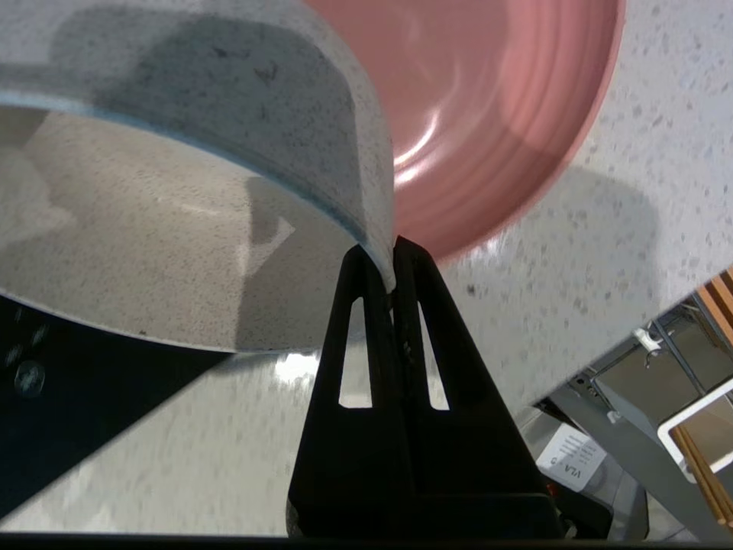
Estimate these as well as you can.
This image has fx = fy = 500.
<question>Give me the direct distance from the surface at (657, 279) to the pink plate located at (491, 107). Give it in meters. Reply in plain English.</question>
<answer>It comes to 0.104 m.</answer>
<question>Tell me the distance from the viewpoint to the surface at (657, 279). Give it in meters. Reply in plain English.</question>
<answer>0.218 m or so.</answer>
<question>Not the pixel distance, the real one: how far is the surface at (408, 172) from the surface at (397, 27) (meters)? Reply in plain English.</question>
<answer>I'd say 0.055 m.</answer>
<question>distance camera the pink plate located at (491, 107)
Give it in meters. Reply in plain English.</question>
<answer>The depth is 0.198 m.</answer>
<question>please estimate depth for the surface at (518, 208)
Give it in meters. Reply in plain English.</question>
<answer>Approximately 0.190 m.</answer>
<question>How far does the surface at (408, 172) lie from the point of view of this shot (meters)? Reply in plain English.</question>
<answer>The surface at (408, 172) sits about 0.202 m away.</answer>
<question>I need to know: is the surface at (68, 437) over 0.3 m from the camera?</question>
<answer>No.</answer>
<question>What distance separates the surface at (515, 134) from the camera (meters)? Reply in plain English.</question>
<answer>0.199 m or so.</answer>
